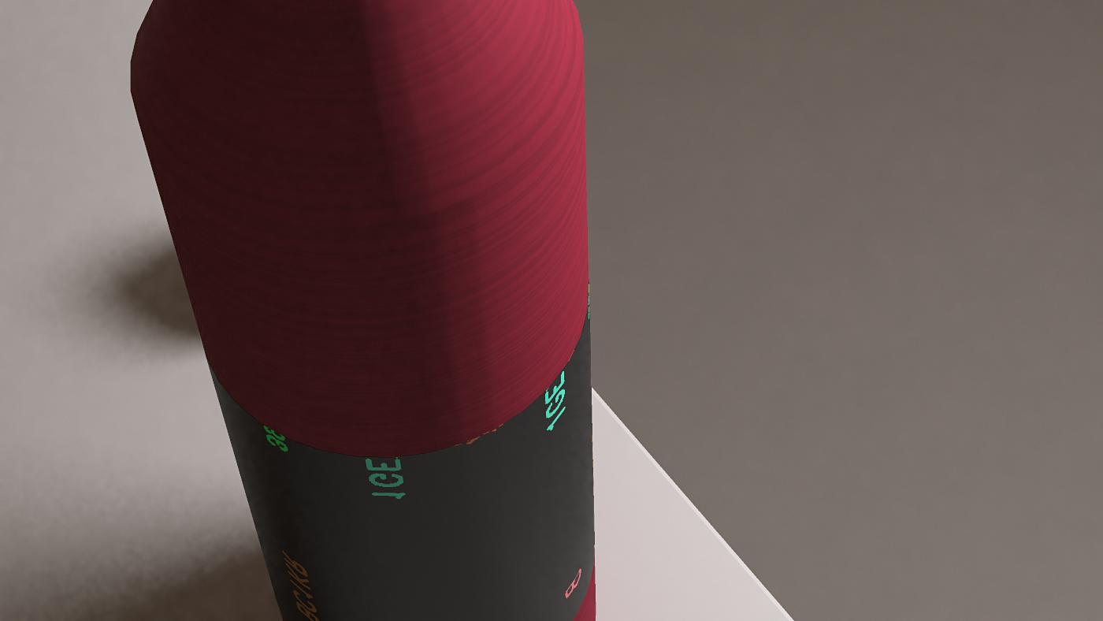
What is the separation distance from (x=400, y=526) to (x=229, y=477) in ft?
0.560

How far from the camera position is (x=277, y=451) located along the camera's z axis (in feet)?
1.423

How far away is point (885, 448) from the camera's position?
4.587 feet

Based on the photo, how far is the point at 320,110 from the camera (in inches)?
13.79

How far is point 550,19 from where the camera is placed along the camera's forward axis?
374 mm

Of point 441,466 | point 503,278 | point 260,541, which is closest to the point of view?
point 503,278

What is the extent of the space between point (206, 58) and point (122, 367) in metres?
0.290

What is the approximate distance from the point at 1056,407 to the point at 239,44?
3.766 feet

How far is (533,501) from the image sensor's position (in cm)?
45.9

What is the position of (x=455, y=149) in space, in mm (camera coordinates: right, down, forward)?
(-17, -29, 359)

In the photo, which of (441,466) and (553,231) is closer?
(553,231)

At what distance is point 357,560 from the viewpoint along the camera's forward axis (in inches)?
18.10

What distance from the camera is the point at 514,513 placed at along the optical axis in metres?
0.457

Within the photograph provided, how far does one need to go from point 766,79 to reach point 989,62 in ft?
0.600

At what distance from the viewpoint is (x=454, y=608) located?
47.8 cm

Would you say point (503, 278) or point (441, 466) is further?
point (441, 466)

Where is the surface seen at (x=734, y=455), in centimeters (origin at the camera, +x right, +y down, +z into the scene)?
(12.9, 10.2, 139.8)

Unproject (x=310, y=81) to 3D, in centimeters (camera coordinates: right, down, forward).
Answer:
(-4.2, -4.0, 34.8)

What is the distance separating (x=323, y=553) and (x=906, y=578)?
0.929 m

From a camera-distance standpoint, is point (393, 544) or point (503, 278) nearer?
point (503, 278)

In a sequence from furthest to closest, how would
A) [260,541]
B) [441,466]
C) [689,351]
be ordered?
[689,351] > [260,541] > [441,466]

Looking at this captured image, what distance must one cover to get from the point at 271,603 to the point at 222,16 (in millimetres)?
266

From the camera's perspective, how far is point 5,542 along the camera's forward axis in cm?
59.1
